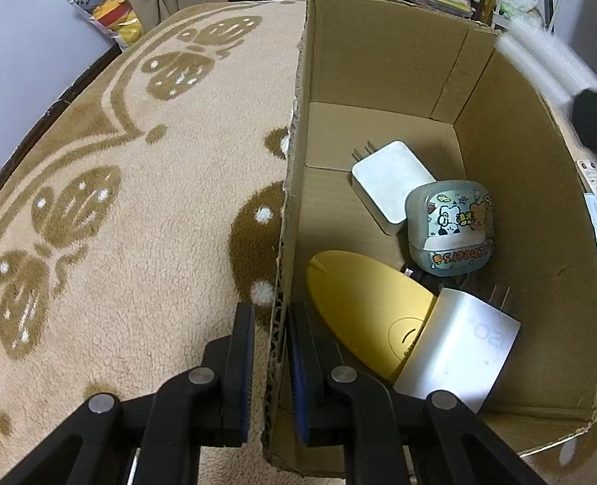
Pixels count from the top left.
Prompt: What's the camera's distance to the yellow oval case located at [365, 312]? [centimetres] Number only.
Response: 16.5

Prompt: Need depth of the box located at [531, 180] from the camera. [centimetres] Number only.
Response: 15.3

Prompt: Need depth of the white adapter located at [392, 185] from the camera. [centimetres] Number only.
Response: 20.2

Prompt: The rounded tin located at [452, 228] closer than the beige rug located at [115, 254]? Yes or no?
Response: Yes.

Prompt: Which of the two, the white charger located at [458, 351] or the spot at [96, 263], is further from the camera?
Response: spot at [96, 263]

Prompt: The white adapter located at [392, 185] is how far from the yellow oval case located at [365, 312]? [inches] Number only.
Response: 3.4

